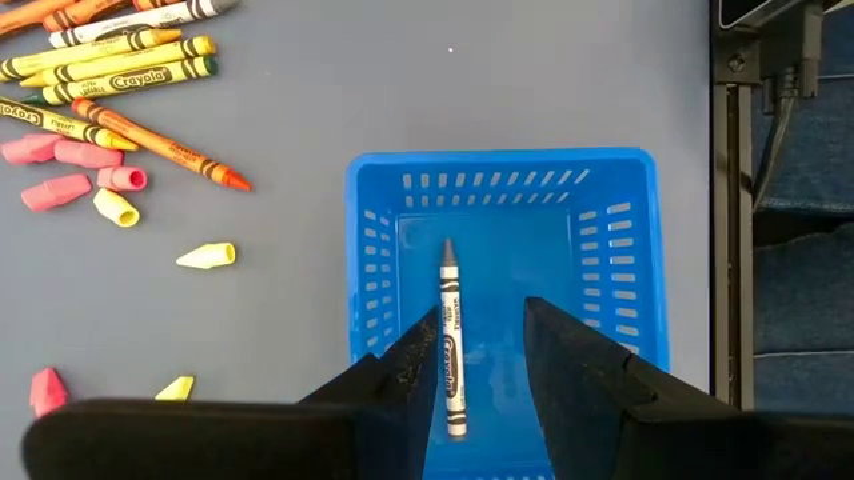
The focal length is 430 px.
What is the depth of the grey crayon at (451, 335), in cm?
19.7
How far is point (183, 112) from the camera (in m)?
0.211
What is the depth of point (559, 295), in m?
0.209
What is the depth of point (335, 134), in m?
0.213
